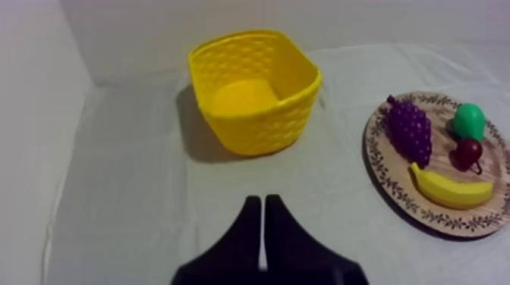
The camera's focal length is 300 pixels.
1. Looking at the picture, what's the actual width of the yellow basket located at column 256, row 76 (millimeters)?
184
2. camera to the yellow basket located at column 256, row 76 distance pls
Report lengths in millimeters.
610
